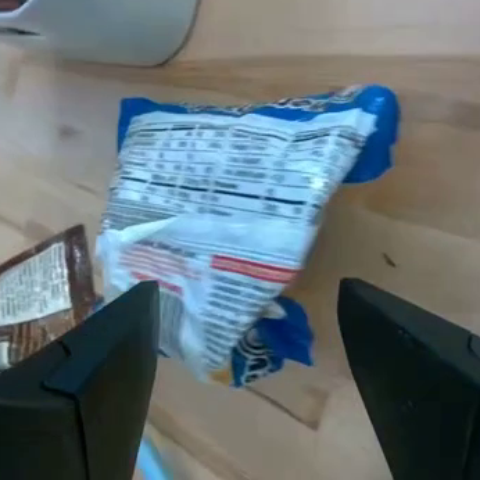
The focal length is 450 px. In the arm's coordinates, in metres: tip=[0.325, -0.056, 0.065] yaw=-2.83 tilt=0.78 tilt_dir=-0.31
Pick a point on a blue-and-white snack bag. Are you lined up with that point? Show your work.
Blue-and-white snack bag: pixel (239, 218)
Going straight down, the gripper lands at: (283, 300)
Offset right in the image ≈ -0.016 m
Offset up in the image ≈ 0.022 m
Image right, in the arm's axes = (cos(yaw), sin(yaw)) = (cos(-2.83), sin(-2.83)) = (-0.952, -0.307)
Image up, in the arm's axes = (-sin(yaw), cos(yaw)) = (0.307, -0.952)
Move = offset right × image right + offset up × image up = -0.016 × (-0.952, -0.307) + 0.022 × (0.307, -0.952) = (0.022, -0.016) m
New position = tip + move = (0.325, -0.056) + (0.022, -0.016) = (0.347, -0.072) m
Distance to move = √(0.022² + (-0.016)²) = 0.027 m
Lined up (within 0.02 m)? 0.027 ≥ 0.02, so no
